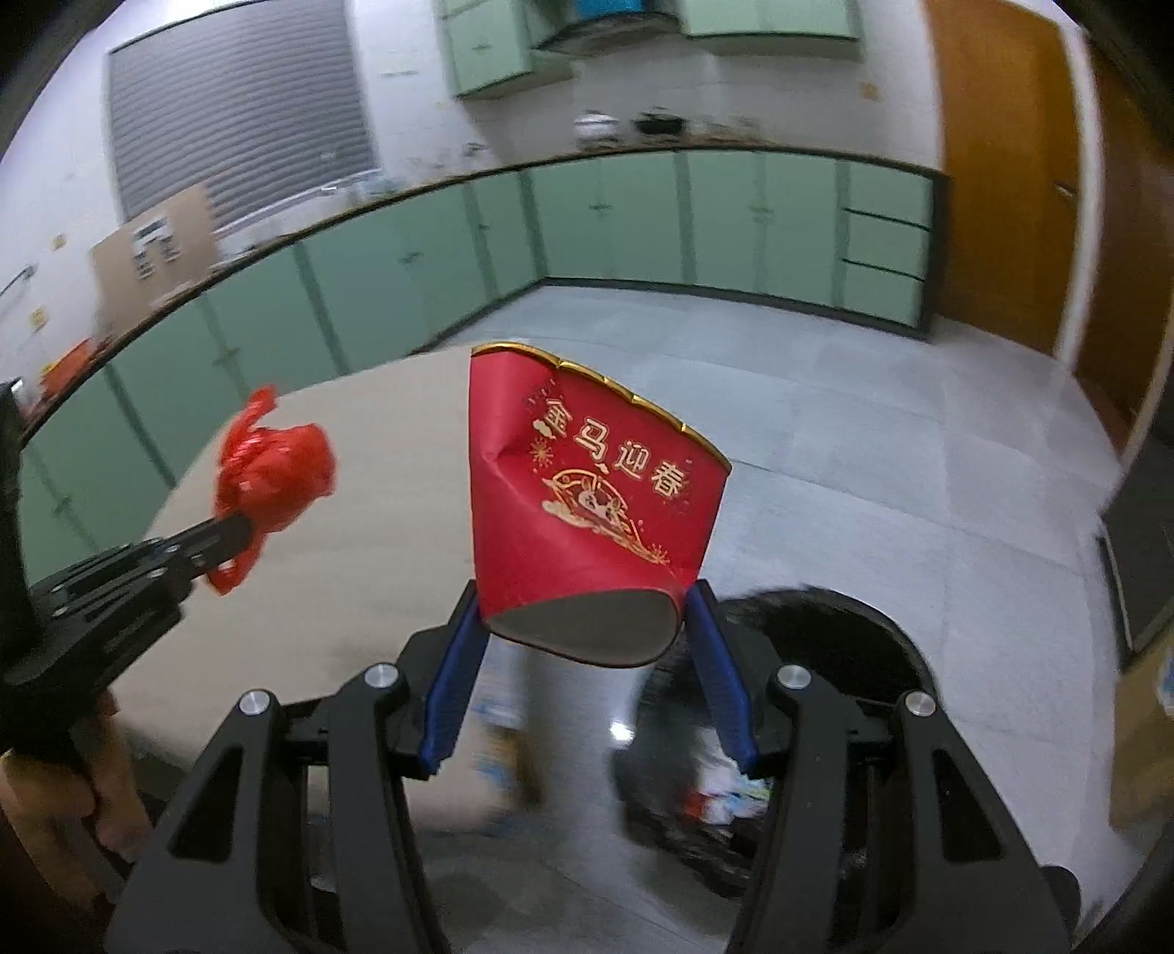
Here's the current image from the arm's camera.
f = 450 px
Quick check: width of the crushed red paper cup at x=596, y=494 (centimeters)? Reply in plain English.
To grasp the crushed red paper cup at x=596, y=494, the gripper must open about 7 cm.
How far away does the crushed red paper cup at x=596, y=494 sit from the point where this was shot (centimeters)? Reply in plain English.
The crushed red paper cup at x=596, y=494 lies at roughly 12 cm from the camera.
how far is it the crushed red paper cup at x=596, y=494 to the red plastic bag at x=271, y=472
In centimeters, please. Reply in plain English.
The actual distance between the crushed red paper cup at x=596, y=494 and the red plastic bag at x=271, y=472 is close to 14 cm.
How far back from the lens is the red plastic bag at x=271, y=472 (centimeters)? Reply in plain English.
The z-distance from the camera to the red plastic bag at x=271, y=472 is 15 cm.
